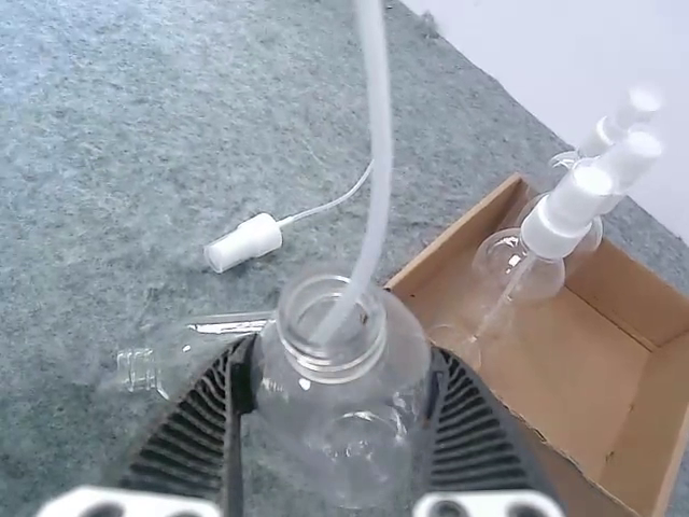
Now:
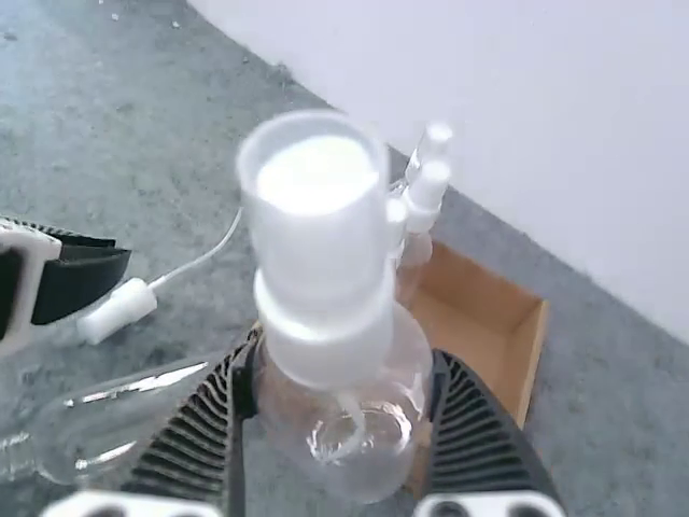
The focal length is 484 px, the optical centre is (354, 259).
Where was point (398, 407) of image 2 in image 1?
moved
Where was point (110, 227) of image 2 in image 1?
[243, 159]
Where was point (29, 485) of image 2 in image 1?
[144, 400]
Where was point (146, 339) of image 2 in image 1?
[267, 277]
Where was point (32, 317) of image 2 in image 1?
moved
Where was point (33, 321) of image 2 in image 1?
moved
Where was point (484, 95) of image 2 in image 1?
[667, 69]
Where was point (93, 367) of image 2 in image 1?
[214, 295]
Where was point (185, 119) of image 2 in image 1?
[324, 59]
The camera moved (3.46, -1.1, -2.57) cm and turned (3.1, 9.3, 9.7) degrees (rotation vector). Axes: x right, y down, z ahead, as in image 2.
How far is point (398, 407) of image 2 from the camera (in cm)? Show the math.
Match in image 1: it moved, so can't triangulate
Depth by eye: about 11.0 cm
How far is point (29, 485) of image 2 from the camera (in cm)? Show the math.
Match in image 1: (144, 400)
Lens distortion: small
Without the rotation = (144, 400) rotated by (-3.1, -9.3, -9.7) degrees = (71, 487)
Shift in x = 71 - 29 = 42 px
Pixels from centre = 71 - 354 = -283 px
Depth = (focal length * move right - pixels from centre * move ahead) / shift = (484 * 3.46 - (-283) * (-2.57)) / 42 = (1674.64 - 727.31) / 42 = 947.33 / 42 = 22.6 cm
